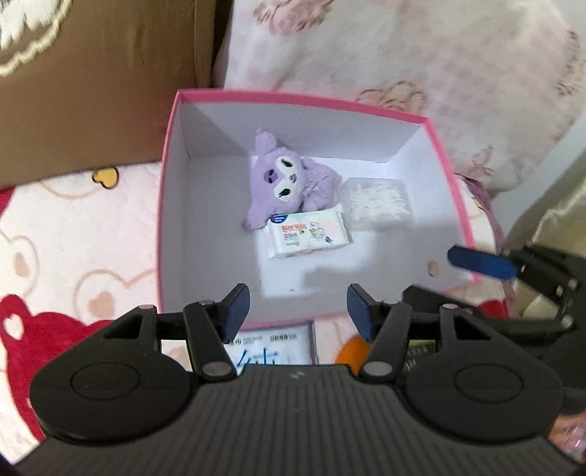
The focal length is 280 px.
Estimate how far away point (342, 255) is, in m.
0.312
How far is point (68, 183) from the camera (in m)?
0.250
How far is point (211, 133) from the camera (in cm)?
27.3
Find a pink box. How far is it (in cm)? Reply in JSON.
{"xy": [206, 253], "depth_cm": 27.5}
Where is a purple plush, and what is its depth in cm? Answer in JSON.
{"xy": [288, 182], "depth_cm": 28.4}
